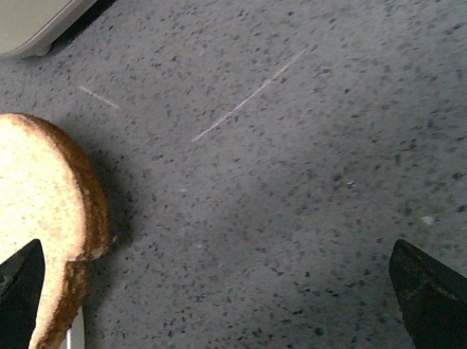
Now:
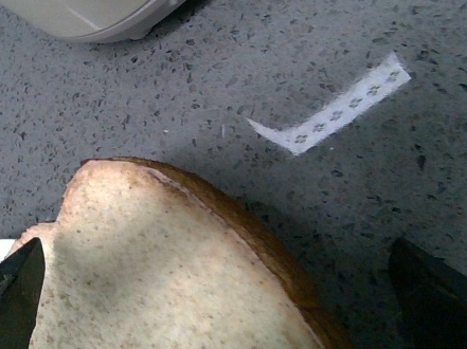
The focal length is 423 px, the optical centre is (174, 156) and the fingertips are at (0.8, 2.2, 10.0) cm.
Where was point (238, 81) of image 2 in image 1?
[92, 78]
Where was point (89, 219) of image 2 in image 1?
out of view
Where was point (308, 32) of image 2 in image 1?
[127, 48]
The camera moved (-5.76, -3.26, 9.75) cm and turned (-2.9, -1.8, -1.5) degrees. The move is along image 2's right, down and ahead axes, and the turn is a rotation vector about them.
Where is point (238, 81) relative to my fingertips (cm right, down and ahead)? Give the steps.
Same point in image 1: (92, 78)
Lens distortion: small
With the camera's turn undone = (92, 78) rotated by (2.9, 1.8, 1.5) degrees = (107, 54)
Disparity in x = 107 − 238 = -131 px
Pixels from centre = 107 − 174 = -67 px
Depth = (focal length × move right − pixels from centre × move ahead) / disparity = (423 × (-5.76) − (-67) × 9.75) / (-131) = (-2436.48 − (-653.25)) / (-131) = -1783.23 / (-131) = 13.6 cm
Right of the camera = (x − centre x) × depth / focal length = (238 − 174) × 13.6 / 423 = 2.1 cm
Down from the camera = (y − centre y) × depth / focal length = (81 − 156) × 13.6 / 423 = -2.4 cm
Offset = (right, down, depth) − fingertips = (2.1, -2.4, 13.6) − (0.8, 2.2, 10.0) = (1.3, -4.6, 3.6) cm
Between the fingers? no
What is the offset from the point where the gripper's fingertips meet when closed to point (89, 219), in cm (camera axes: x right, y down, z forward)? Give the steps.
Same point in image 1: out of view, so can't triangulate
Depth ≈ 10.4 cm
Right of the camera = (x − centre x) × depth / focal length = (89 − 174) × 10.4 / 423 = -2.1 cm
Down from the camera = (y − centre y) × depth / focal length = (219 − 156) × 10.4 / 423 = 1.5 cm
Offset = (right, down, depth) − fingertips = (-2.1, 1.5, 10.4) − (0.8, 2.2, 10.0) = (-2.9, -0.7, 0.4) cm
Between the fingers? maybe
